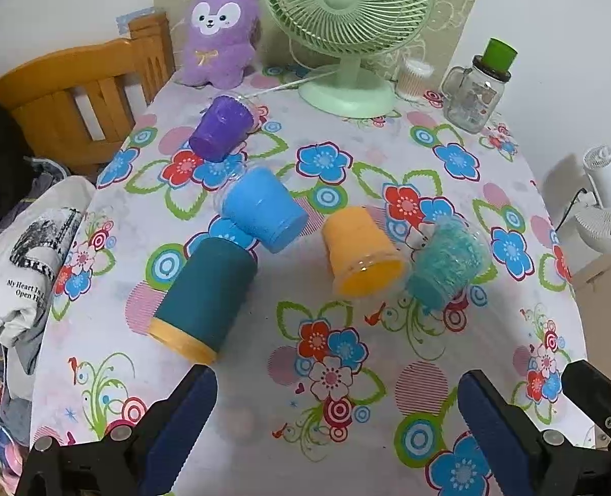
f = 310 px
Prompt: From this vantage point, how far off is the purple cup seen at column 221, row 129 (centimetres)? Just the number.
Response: 37.5

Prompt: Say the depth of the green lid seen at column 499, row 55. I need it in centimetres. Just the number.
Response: 36.8

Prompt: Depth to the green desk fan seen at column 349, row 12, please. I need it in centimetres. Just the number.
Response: 29.6

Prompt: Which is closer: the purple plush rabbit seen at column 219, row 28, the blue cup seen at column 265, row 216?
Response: blue cup

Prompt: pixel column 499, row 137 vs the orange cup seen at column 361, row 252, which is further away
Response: pixel column 499, row 137

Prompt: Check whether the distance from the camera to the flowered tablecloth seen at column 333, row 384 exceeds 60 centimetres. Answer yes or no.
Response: No.

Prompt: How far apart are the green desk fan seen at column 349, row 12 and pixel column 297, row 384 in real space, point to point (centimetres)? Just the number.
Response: 41.5

